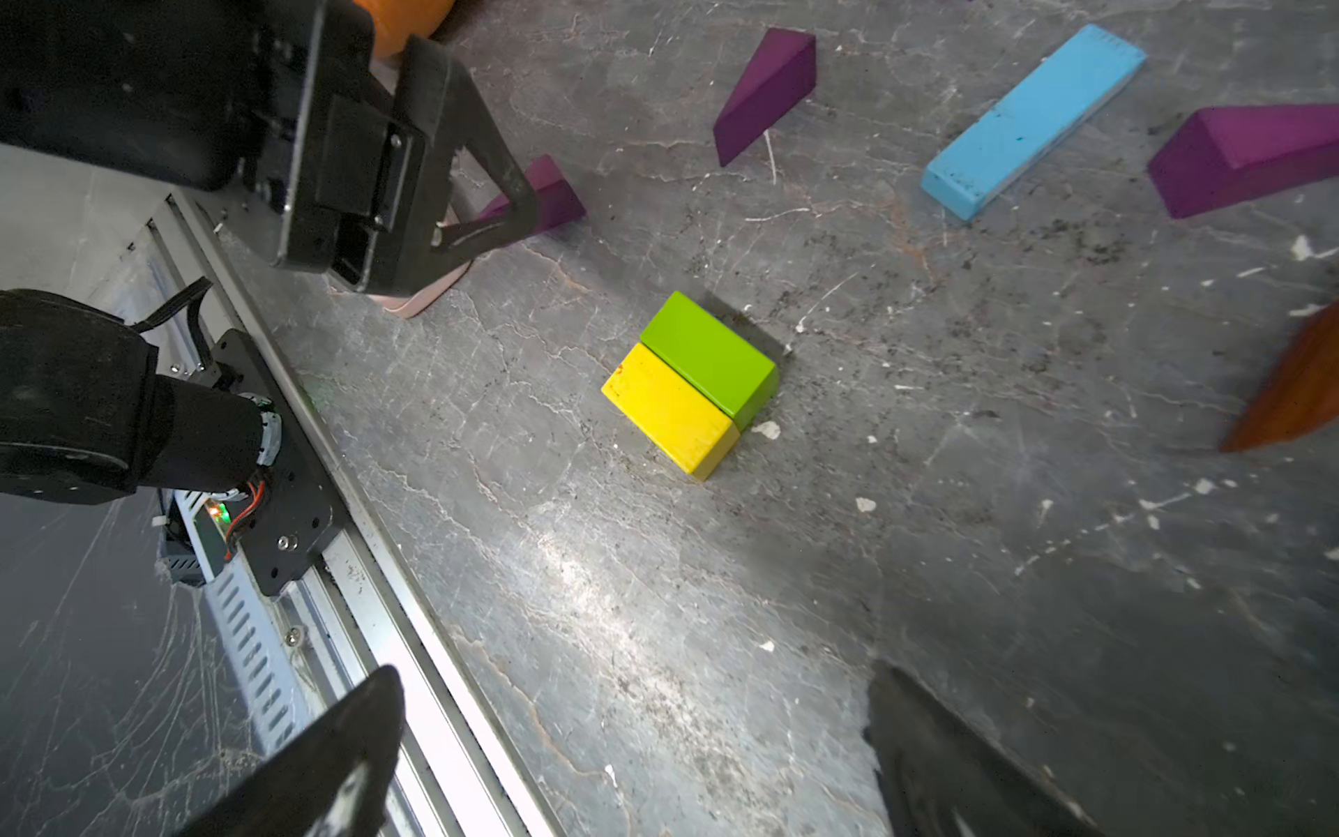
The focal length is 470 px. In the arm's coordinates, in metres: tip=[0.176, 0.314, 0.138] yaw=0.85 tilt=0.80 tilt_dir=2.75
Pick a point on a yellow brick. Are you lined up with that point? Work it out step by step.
Yellow brick: pixel (657, 399)
Spot straight below the gripper: (735, 621)
Error right in the picture ≈ -0.027 m
Error up in the picture ≈ 0.090 m
Picture right, in the arm's axes = (cos(yaw), sin(yaw)) = (cos(0.85), sin(0.85)) = (0.660, 0.751)
Picture up, in the arm's axes = (-sin(yaw), cos(yaw)) = (-0.751, 0.660)
Move = error right × picture right + error up × picture up = -0.027 × (0.660, 0.751) + 0.090 × (-0.751, 0.660) = (-0.085, 0.039) m
Target = tip + move = (0.176, 0.314) + (-0.085, 0.039) = (0.091, 0.353) m
Length of the move = √((-0.085)² + 0.039²) = 0.094 m
Lined up (within 0.02 m)? 0.094 ≥ 0.02, so no
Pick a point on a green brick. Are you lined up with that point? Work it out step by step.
Green brick: pixel (732, 373)
Spot straight below the gripper: (735, 621)
Error right in the picture ≈ 0.007 m
Error up in the picture ≈ 0.098 m
Picture right, in the arm's axes = (cos(yaw), sin(yaw)) = (cos(0.85), sin(0.85)) = (0.660, 0.751)
Picture up, in the arm's axes = (-sin(yaw), cos(yaw)) = (-0.751, 0.660)
Move = error right × picture right + error up × picture up = 0.007 × (0.660, 0.751) + 0.098 × (-0.751, 0.660) = (-0.069, 0.070) m
Target = tip + move = (0.176, 0.314) + (-0.069, 0.070) = (0.107, 0.384) m
Length of the move = √((-0.069)² + 0.070²) = 0.098 m
Lined up (within 0.02 m)? 0.098 ≥ 0.02, so no
